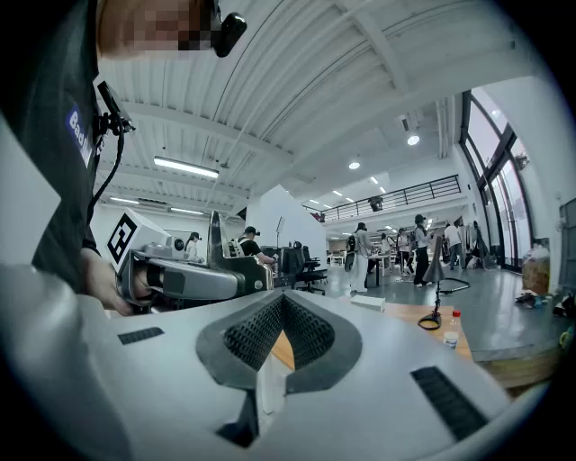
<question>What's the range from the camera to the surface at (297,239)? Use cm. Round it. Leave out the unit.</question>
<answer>434</answer>
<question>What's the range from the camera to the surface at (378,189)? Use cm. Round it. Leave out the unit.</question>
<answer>514</answer>
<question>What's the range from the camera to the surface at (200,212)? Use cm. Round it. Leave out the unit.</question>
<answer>425</answer>
